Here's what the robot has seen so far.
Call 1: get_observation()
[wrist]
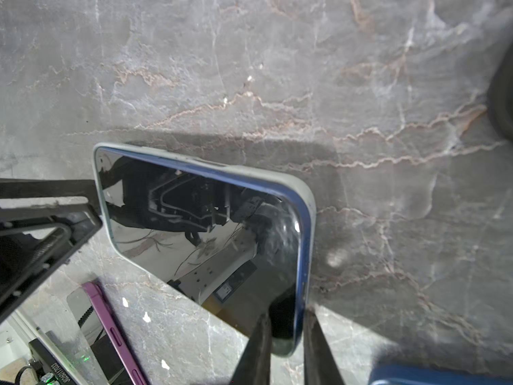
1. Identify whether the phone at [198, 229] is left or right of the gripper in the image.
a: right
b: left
b
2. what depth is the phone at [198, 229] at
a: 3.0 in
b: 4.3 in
b
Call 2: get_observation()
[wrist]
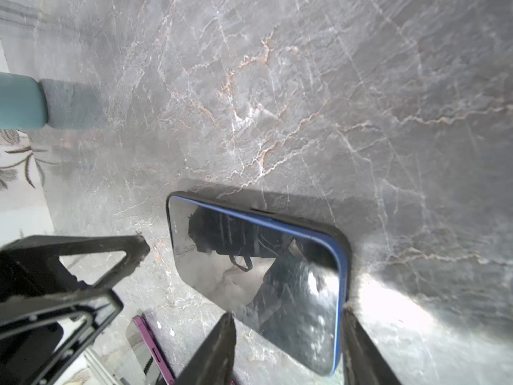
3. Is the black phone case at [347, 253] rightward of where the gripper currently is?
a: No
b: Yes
b
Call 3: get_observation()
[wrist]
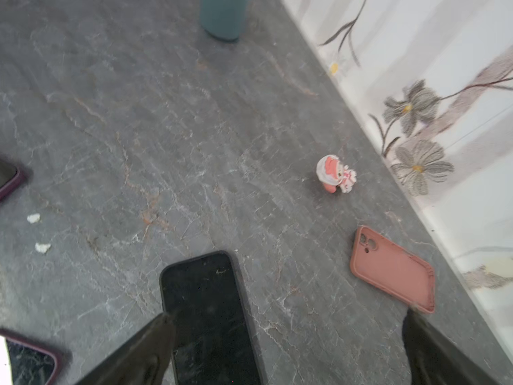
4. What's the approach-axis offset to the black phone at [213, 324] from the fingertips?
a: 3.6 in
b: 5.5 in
a
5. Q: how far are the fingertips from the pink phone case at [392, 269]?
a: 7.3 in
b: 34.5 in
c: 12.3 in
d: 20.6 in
c
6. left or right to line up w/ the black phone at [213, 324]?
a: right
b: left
b
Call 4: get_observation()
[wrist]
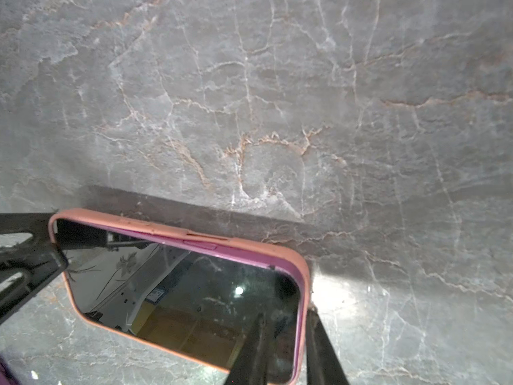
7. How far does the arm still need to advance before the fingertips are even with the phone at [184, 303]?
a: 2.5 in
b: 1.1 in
b
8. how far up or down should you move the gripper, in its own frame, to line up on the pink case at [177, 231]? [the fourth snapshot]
up 0.8 in
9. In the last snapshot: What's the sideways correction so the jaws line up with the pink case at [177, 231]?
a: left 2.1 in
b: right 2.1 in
a
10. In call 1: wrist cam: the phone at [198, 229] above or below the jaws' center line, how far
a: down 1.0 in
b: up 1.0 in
b
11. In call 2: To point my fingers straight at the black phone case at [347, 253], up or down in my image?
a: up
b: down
a
